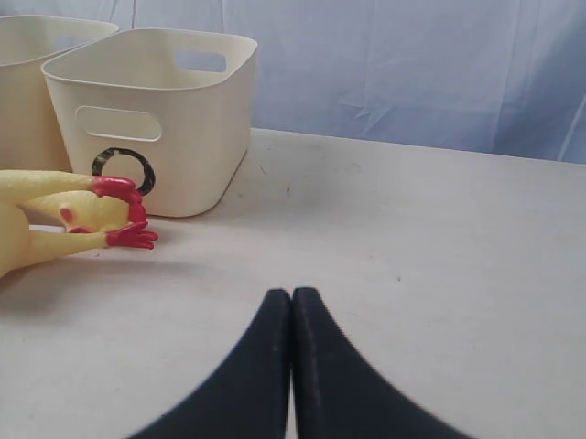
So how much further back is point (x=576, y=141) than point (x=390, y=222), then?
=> 28.2 cm
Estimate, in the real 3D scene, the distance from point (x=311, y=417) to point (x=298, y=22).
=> 76.9 cm
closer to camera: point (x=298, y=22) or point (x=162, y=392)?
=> point (x=162, y=392)
